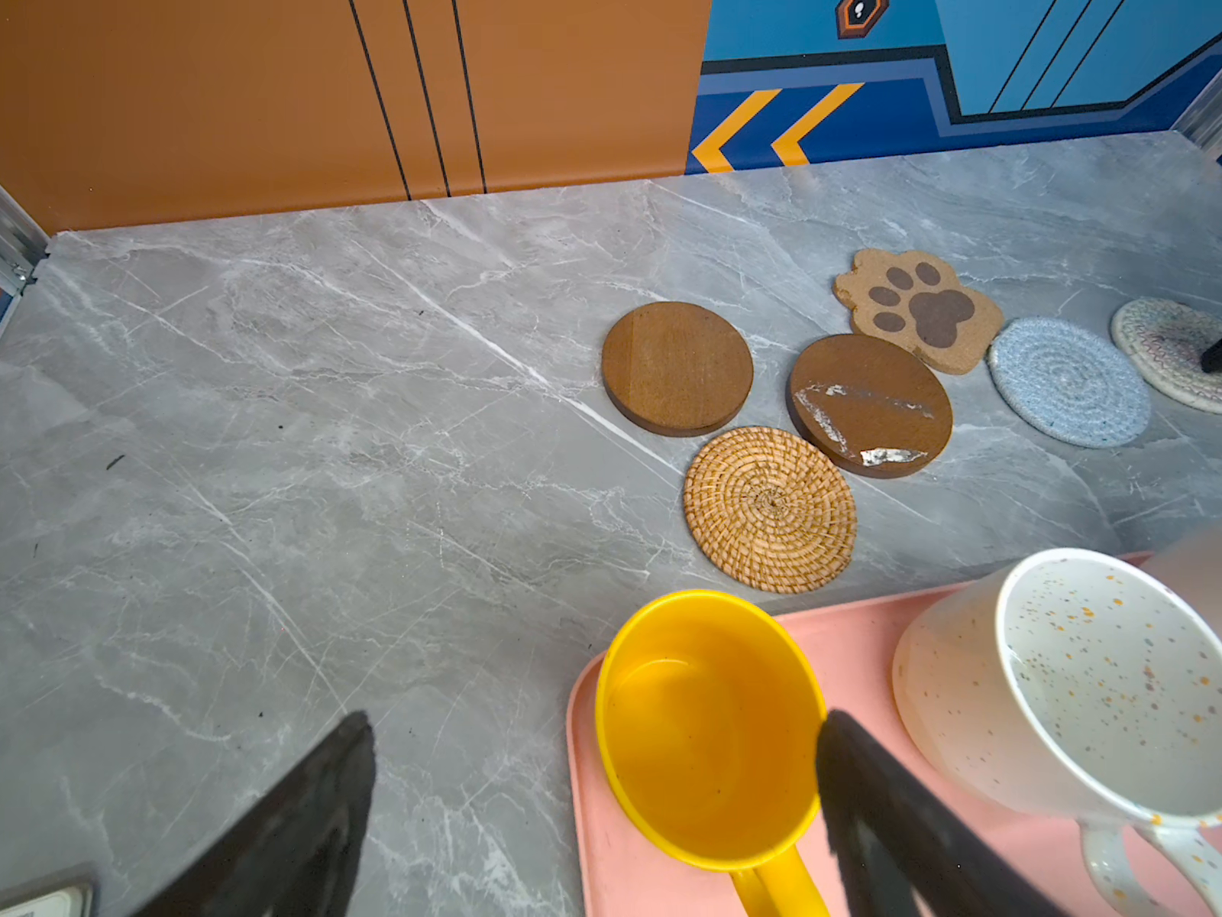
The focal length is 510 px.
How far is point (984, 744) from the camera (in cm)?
20.4
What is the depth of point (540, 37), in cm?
41.4
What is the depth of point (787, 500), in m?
0.325
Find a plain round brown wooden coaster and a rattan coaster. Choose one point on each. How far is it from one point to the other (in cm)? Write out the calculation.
Plain round brown wooden coaster: at (674, 354), depth ≈ 37.2 cm
Rattan coaster: at (765, 494), depth ≈ 32.6 cm
Gap across the image ≈ 10.4 cm
Depth gap = 37.2 − 32.6 = 4.6 cm
Straight-line distance = √(gap across the image² + depth gap²) = √(10.4² + 4.6²) = 11.4 cm
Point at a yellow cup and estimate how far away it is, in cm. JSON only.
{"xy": [709, 701], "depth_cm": 26.2}
